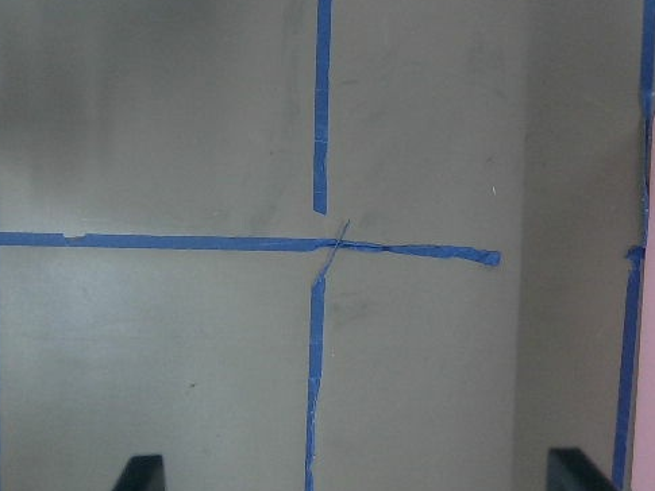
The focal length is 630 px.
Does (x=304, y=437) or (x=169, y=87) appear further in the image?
(x=304, y=437)

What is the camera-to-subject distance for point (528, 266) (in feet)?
1.54

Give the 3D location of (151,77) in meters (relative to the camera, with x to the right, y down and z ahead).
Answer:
(-0.126, -0.120, 0.443)

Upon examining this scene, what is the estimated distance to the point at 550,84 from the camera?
0.46m

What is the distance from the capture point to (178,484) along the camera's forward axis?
473 mm

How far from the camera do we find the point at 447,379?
1.557 feet

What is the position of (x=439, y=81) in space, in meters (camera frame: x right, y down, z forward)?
(0.080, -0.118, 0.453)

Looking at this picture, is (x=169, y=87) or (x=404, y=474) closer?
(x=169, y=87)

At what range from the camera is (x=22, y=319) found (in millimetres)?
456

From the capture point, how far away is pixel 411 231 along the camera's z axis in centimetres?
46.3

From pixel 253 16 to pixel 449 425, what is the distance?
334 mm

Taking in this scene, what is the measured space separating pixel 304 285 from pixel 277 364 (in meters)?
0.06

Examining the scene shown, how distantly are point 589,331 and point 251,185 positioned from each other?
0.897 ft

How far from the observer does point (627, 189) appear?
46.7 cm

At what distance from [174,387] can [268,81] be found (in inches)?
9.29

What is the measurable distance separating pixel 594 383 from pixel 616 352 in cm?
2.8

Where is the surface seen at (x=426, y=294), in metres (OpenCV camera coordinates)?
(0.073, 0.036, 0.468)

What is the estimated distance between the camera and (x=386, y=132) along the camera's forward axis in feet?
1.49

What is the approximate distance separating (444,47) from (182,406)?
32.6 centimetres

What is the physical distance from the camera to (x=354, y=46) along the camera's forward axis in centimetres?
44.8
